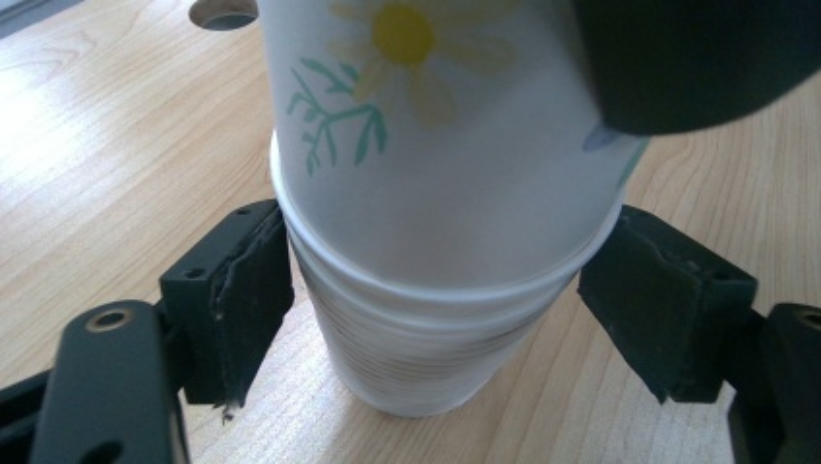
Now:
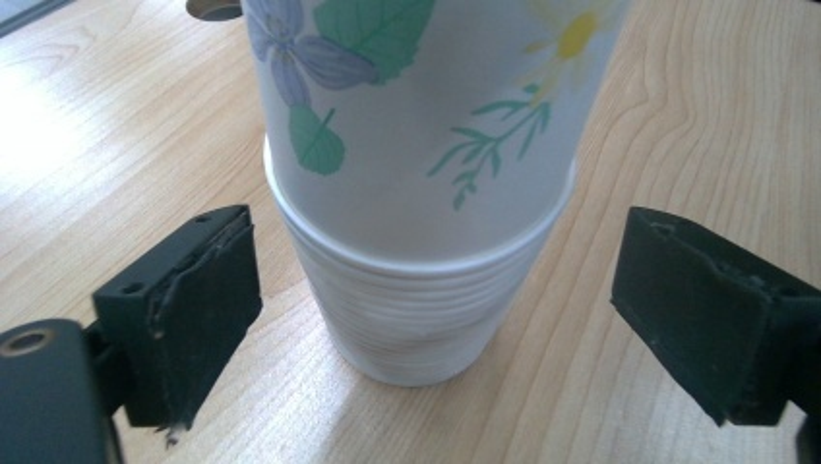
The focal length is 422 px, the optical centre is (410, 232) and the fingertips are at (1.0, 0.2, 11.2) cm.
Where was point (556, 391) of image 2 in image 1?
[557, 421]
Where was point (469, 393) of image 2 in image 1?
[470, 422]
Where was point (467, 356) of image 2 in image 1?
[469, 388]
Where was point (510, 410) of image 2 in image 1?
[511, 440]
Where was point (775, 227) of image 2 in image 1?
[771, 257]
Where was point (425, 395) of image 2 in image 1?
[425, 425]
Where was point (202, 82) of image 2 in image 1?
[204, 93]
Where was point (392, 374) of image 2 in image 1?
[393, 402]
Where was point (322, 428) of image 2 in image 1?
[322, 456]
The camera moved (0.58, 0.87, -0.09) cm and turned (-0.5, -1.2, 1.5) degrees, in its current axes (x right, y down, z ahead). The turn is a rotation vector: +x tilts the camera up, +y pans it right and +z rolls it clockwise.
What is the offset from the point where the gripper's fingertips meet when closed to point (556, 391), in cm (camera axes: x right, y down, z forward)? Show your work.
Same point in image 1: (557, 421)
Lens distortion: small
Corrected for the turn = (557, 421) rotated by (0.5, 1.2, -1.5) degrees = (571, 414)
Shift in y = 414 - 391 = 23 px
Pixels from centre = 414 - 232 = 182 px
Depth = (focal length * move down - pixels from centre * move ahead) / shift = (422 * 0.87 - 182 * (-0.09)) / 23 = (367.14 - (-16.38)) / 23 = 383.52 / 23 = 16.7 cm
Right of the camera = (x - centre x) * depth / focal length = (556 - 410) * 16.7 / 422 = 5.8 cm
Down from the camera = (y - centre y) * depth / focal length = (391 - 232) * 16.7 / 422 = 6.3 cm
From the fingertips = (right, down, depth) - fingertips = (5.8, 6.3, 16.7) - (1.0, 0.2, 11.2) = (4.8, 6.1, 5.5) cm
Between the fingers? no
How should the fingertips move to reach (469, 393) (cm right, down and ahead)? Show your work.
Same point in image 1: (470, 422)
Lens distortion: small
Corrected for the turn = (470, 422) rotated by (0.5, 1.2, -1.5) degrees = (484, 416)
Shift in y = 416 - 393 = 23 px
Pixels from centre = 416 - 232 = 184 px
Depth = (focal length * move down - pixels from centre * move ahead) / shift = (422 * 0.87 - 184 * (-0.09)) / 23 = (367.14 - (-16.56)) / 23 = 383.7 / 23 = 16.7 cm
Right of the camera = (x - centre x) * depth / focal length = (469 - 410) * 16.7 / 422 = 2.3 cm
Down from the camera = (y - centre y) * depth / focal length = (393 - 232) * 16.7 / 422 = 6.4 cm
From the fingertips = (right, down, depth) - fingertips = (2.3, 6.4, 16.7) - (1.0, 0.2, 11.2) = (1.3, 6.2, 5.5) cm
Between the fingers? no
